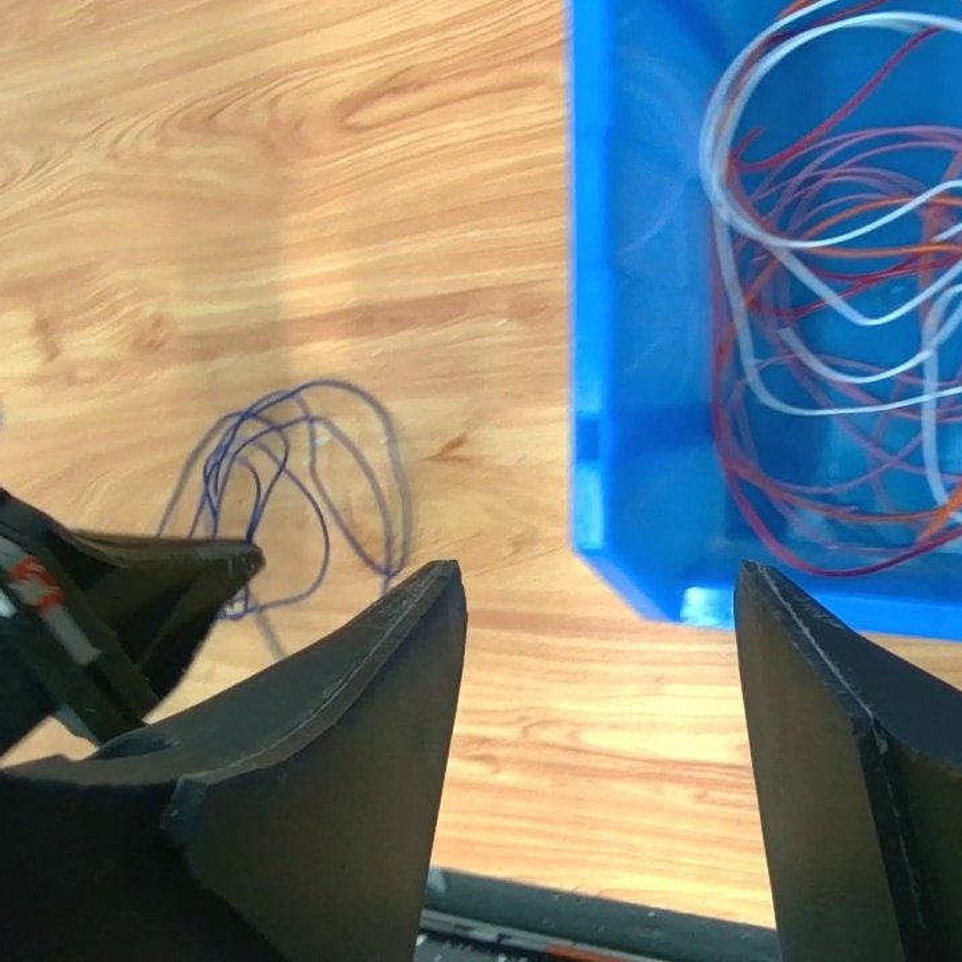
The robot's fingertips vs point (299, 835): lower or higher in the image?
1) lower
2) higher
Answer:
2
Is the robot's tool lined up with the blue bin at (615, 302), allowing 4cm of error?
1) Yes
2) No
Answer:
1
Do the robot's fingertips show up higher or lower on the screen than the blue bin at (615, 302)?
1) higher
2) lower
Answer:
2
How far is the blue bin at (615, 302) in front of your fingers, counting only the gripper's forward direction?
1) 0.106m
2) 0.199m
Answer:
1
